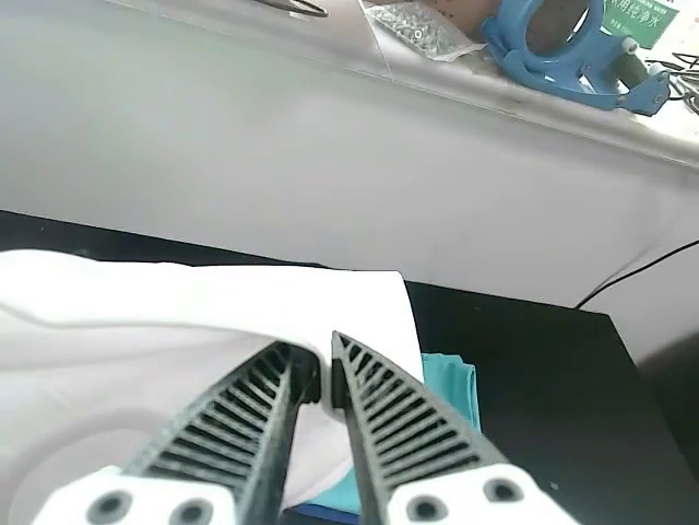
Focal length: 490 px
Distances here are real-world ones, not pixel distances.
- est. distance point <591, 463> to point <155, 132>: 20.2 in
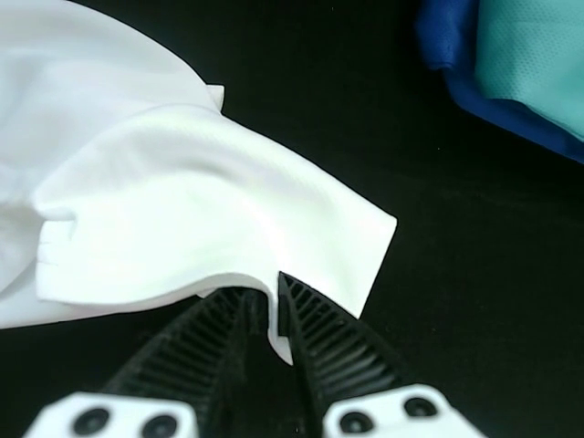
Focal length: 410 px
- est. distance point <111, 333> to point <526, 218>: 8.4 in
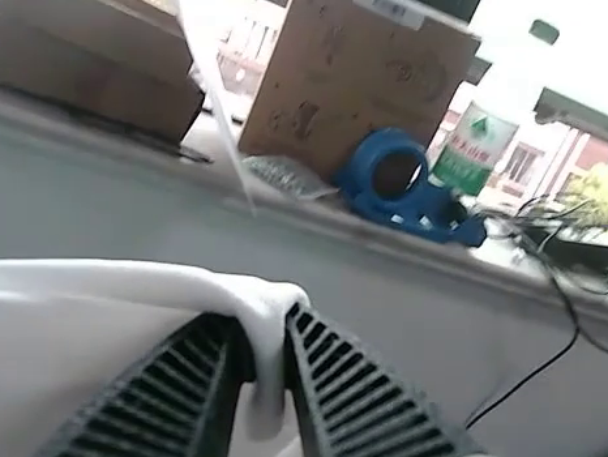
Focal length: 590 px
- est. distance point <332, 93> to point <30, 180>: 10.8 in
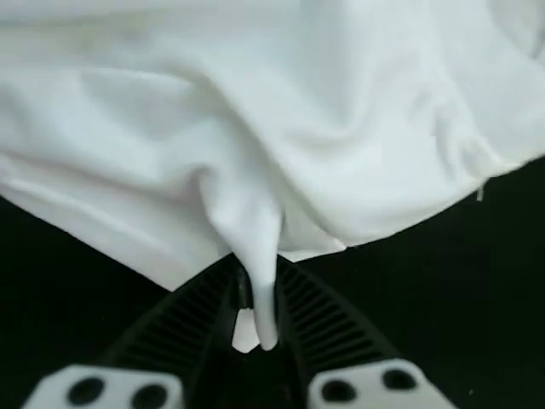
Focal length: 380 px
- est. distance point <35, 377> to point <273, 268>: 5.1 in
